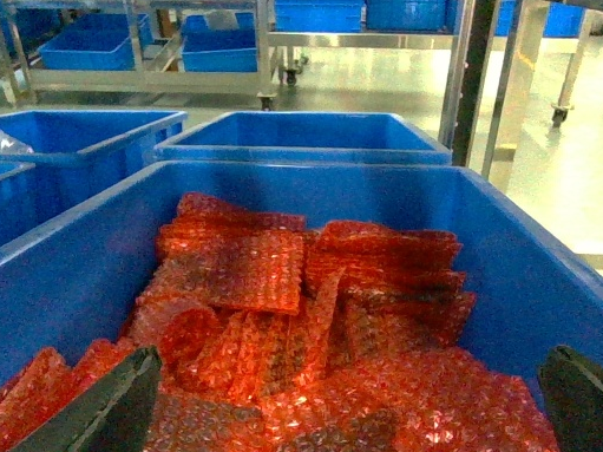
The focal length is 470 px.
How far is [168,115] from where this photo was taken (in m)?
0.96

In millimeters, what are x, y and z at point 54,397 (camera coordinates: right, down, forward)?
(-131, 91, 246)

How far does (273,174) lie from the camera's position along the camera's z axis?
0.53m

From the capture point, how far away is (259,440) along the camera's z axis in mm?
245

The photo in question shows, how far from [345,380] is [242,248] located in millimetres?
200

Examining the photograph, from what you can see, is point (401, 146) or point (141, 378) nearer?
point (141, 378)

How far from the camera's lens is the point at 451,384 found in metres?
0.26

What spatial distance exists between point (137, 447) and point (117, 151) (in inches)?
25.55

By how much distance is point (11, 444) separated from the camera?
0.23 metres

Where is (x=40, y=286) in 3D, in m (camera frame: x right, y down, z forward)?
(-0.166, 0.039, 0.298)

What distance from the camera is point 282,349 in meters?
0.35

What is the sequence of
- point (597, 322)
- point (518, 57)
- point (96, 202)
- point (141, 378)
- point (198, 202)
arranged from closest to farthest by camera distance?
point (141, 378) < point (597, 322) < point (96, 202) < point (198, 202) < point (518, 57)

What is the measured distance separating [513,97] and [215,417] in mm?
696

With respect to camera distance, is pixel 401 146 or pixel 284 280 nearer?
pixel 284 280

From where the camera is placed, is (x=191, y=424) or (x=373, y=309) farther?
(x=373, y=309)

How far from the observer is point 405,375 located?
27.1cm

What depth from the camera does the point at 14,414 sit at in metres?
0.24

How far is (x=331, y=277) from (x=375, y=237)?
70 mm

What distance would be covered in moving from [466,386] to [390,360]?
0.166 ft

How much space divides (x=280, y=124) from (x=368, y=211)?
0.48 m

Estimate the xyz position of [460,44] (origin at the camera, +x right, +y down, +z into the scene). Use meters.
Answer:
(0.246, -0.280, 0.741)

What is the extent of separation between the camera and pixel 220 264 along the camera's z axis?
432 millimetres

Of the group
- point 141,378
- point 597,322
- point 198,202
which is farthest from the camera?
point 198,202
